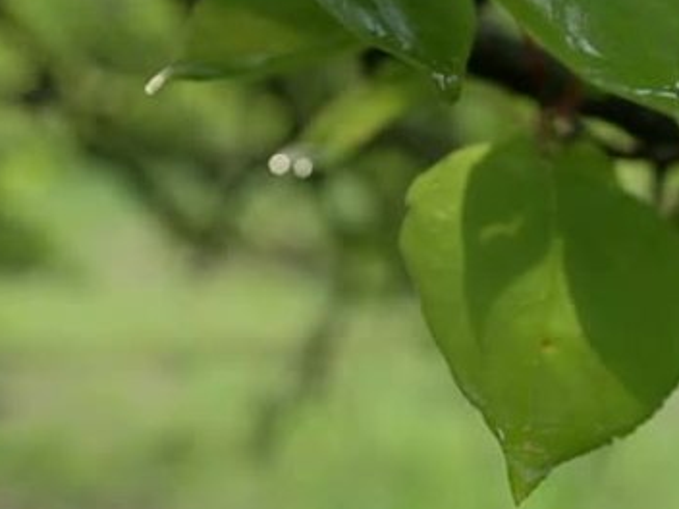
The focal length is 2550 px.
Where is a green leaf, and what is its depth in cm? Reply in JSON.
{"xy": [552, 299], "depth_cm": 45.0}
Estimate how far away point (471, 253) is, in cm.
44.7
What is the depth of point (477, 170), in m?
0.460
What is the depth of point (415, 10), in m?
0.408
